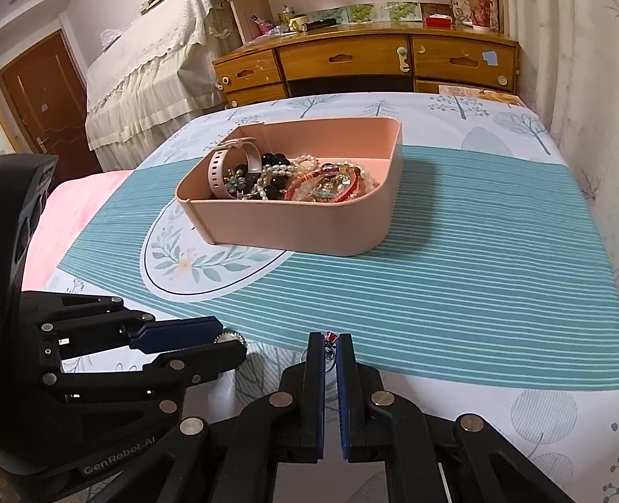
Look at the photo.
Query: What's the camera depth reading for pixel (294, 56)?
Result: 0.999 meters.
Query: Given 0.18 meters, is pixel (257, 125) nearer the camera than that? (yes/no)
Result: No.
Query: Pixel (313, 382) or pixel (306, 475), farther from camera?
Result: Pixel (306, 475).
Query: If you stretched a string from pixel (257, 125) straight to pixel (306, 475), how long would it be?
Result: 0.337 meters.
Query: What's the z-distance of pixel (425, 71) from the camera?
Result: 0.846 meters.
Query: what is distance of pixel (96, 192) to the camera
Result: 0.958 meters.
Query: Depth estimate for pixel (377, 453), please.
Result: 0.061 meters.
